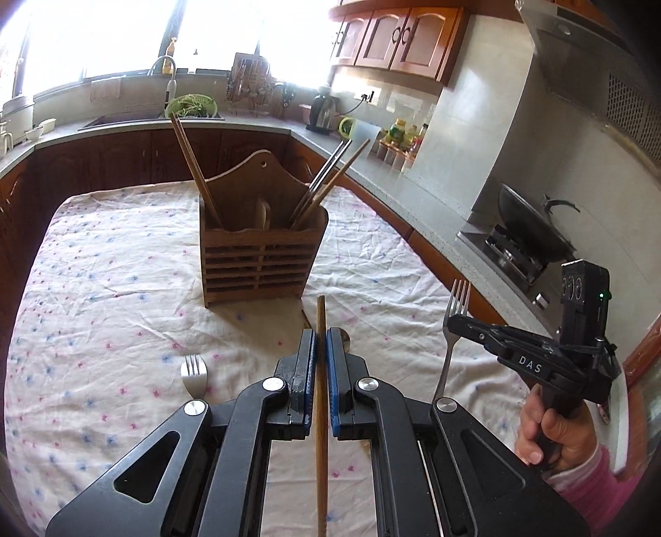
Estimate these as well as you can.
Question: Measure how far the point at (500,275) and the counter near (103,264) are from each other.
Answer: Roughly 32.2 inches

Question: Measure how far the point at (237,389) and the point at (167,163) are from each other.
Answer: Roughly 47.4 inches

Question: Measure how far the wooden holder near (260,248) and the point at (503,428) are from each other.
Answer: Roughly 17.6 inches

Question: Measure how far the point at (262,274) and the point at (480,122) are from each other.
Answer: Roughly 35.9 inches

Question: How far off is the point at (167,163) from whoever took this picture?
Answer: Roughly 39.9 inches

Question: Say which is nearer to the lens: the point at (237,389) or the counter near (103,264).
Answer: The point at (237,389)

